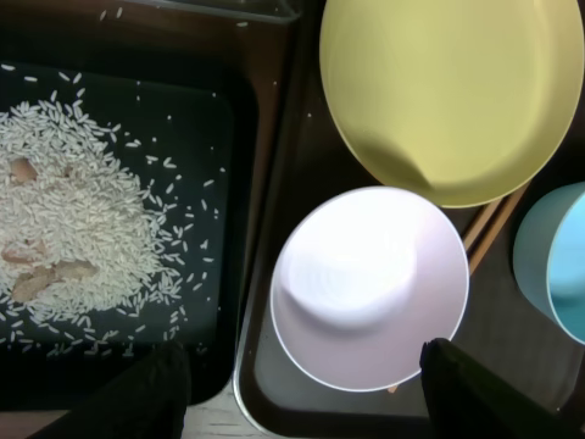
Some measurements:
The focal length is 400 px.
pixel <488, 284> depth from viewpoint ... 11.5 in
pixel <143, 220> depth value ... 9.3 in
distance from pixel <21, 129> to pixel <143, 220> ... 3.1 in
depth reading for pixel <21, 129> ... 8.6 in
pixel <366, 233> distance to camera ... 10.2 in
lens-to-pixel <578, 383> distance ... 12.6 in
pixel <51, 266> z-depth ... 8.9 in
